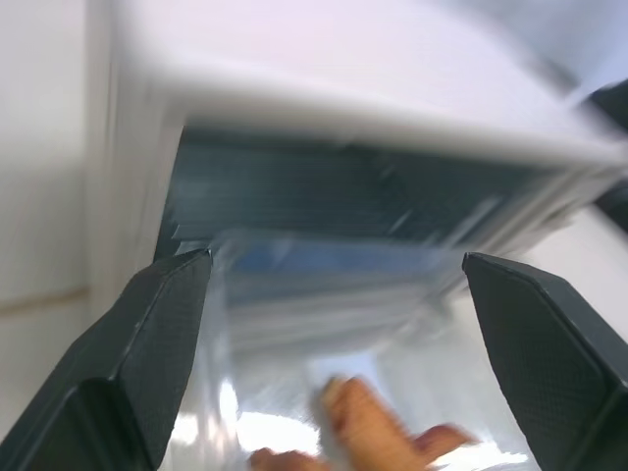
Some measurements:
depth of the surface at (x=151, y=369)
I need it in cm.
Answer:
The camera is 6 centimeters from the surface at (x=151, y=369).
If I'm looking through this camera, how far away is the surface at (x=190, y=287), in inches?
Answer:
Its depth is about 3 inches.
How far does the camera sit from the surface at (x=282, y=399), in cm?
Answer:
It's 21 centimeters away.
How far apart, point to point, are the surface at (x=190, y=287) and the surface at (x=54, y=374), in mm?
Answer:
32 millimeters
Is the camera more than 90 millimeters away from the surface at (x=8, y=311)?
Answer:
Yes.
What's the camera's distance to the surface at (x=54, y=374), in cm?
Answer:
Somewhere near 6 centimeters.
